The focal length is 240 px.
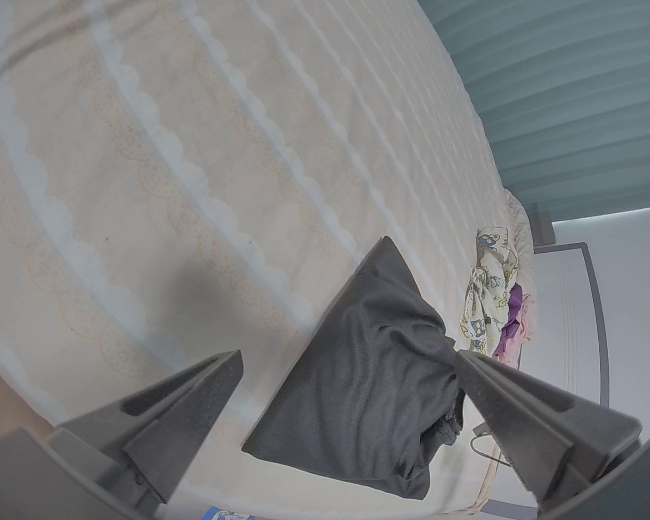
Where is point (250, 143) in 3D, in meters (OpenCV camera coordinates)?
(-0.056, -0.084, 0.157)

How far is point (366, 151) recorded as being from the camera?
24.7cm

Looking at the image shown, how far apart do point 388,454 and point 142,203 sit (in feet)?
0.938

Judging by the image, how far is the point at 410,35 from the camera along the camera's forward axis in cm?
43.3

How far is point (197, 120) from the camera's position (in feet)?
0.430

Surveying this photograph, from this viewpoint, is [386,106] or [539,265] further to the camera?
[539,265]

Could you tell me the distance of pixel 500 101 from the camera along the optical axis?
0.971 meters

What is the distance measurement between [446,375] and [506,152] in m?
1.591

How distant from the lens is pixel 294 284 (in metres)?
0.174

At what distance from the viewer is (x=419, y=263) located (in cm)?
30.1

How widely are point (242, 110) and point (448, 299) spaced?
38.3 centimetres

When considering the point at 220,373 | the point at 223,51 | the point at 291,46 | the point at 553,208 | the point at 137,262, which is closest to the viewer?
the point at 220,373

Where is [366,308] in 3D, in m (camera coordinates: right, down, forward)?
(0.034, 0.042, 0.197)

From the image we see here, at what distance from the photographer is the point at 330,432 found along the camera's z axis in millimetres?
167

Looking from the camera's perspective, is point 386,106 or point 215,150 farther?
point 386,106

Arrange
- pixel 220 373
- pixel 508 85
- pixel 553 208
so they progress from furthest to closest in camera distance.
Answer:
pixel 553 208
pixel 508 85
pixel 220 373

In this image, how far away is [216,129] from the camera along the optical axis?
140 millimetres

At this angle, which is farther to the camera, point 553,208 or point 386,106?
point 553,208

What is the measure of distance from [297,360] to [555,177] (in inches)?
74.05

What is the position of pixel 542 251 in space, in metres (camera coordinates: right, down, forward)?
(1.386, -0.029, 1.142)

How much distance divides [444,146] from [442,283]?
0.304 meters

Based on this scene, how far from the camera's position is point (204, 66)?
131 mm

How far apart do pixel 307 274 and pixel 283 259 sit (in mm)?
23
